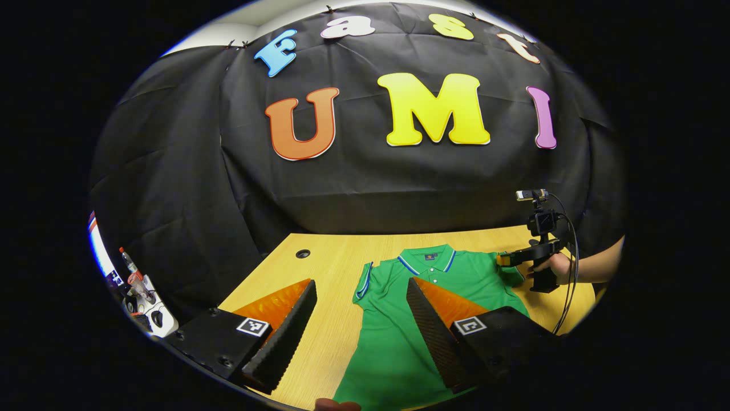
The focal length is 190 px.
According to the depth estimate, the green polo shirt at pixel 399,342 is 23 centimeters from the camera.
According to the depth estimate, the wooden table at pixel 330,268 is 50 centimeters from the camera.
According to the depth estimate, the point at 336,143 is 56 centimeters from the camera.
